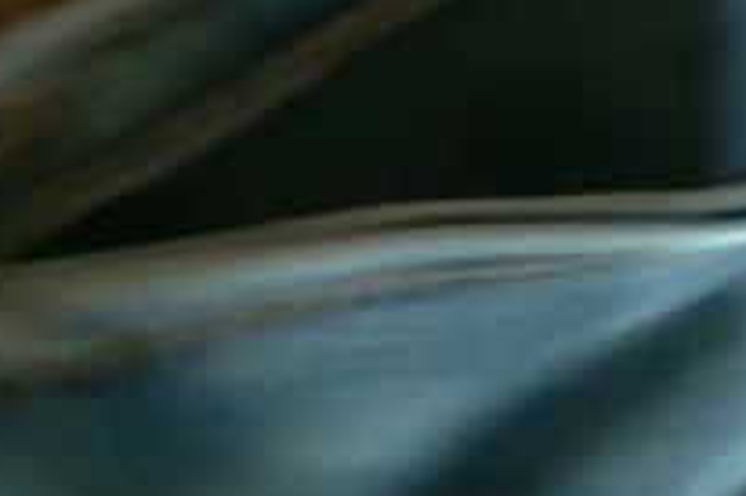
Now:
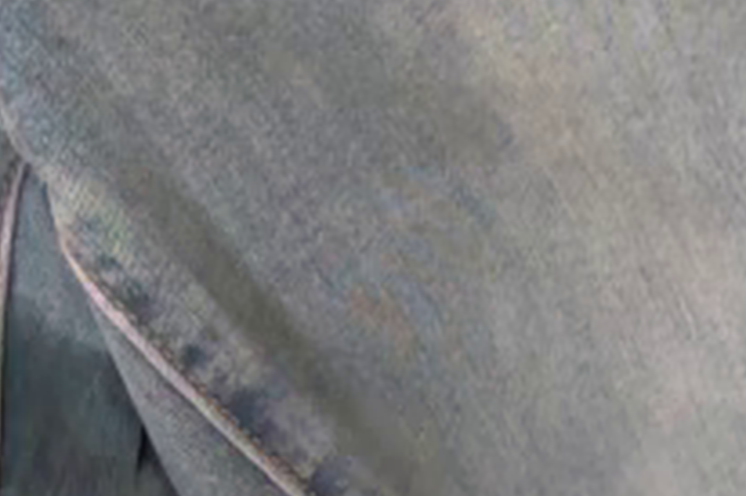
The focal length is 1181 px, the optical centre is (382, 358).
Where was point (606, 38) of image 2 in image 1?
out of view
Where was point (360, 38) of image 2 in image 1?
out of view
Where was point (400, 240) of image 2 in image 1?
out of view
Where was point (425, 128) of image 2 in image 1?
out of view
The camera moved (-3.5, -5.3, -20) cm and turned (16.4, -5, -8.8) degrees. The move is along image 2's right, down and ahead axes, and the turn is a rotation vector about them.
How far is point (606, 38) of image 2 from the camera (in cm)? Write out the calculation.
Same point in image 1: out of view, so can't triangulate
Depth ≈ 23.1 cm
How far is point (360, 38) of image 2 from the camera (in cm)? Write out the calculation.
Same point in image 1: out of view, so can't triangulate
Depth ≈ 21.4 cm
